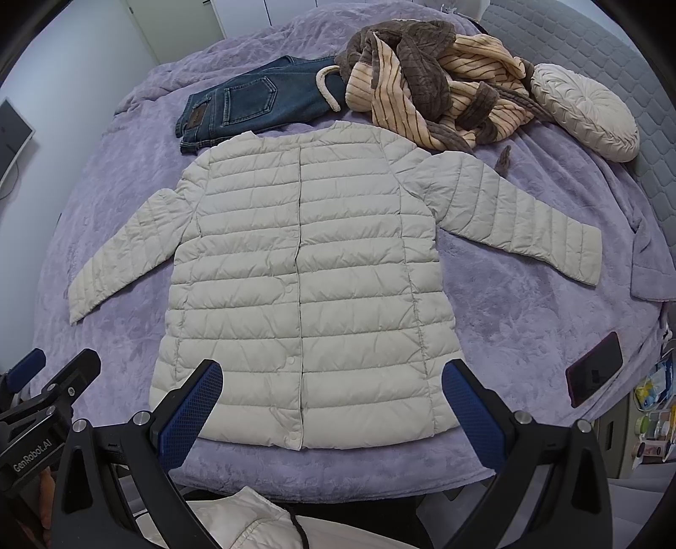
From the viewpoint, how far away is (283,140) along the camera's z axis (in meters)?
0.445

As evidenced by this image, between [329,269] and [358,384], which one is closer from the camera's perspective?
[358,384]

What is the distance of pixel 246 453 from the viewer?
0.896 ft

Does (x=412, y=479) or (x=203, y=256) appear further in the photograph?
(x=203, y=256)

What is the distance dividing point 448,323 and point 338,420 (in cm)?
18.1

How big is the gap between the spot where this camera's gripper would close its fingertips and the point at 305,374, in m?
0.178

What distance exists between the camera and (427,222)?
0.354 meters

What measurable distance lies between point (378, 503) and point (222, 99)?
85.3cm

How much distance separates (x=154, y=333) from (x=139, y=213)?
259mm

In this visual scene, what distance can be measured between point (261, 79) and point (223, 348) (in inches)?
23.44

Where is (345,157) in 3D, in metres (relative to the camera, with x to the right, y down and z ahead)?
(0.025, -0.229, 0.416)

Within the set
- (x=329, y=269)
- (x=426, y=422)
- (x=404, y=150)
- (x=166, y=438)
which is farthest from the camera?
(x=404, y=150)

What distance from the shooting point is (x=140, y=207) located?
42.0 cm

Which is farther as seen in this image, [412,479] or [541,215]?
[541,215]

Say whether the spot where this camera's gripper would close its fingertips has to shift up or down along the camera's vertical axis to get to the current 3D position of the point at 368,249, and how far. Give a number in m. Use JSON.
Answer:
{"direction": "up", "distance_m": 0.088}

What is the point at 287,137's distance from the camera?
447 millimetres

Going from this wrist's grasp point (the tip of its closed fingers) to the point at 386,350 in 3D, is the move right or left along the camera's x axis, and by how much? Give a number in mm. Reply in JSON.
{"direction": "right", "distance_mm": 64}

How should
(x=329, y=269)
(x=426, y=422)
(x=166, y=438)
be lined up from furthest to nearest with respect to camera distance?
1. (x=329, y=269)
2. (x=426, y=422)
3. (x=166, y=438)

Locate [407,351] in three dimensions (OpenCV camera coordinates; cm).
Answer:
(9.0, 7.4, 29.2)

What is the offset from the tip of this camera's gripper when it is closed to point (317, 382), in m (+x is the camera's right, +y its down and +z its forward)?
(-0.017, 0.072, 0.158)

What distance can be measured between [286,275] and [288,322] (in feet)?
0.220

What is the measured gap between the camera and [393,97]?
14.80 inches

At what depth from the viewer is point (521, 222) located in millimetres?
347

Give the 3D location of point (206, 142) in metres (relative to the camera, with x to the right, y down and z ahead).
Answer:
(-0.286, -0.335, 0.479)

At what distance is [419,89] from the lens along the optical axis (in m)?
0.355

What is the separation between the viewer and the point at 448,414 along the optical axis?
0.255m

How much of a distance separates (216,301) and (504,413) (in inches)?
13.53
